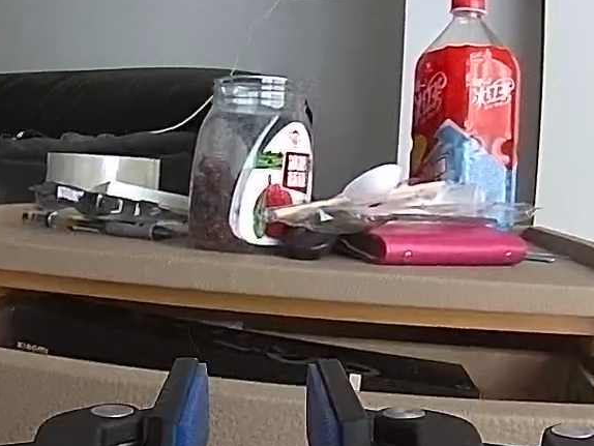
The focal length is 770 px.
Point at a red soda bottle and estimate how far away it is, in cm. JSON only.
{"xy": [464, 113], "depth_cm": 60.0}
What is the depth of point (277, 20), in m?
2.050
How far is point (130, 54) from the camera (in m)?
2.320
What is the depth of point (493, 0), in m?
1.276
